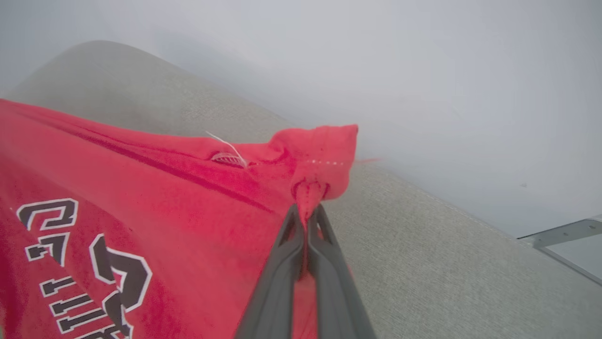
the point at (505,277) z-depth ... 10.2 in.
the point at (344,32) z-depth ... 12.4 in.
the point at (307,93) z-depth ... 17.1 in.
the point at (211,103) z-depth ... 15.0 in.
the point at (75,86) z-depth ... 16.5 in.
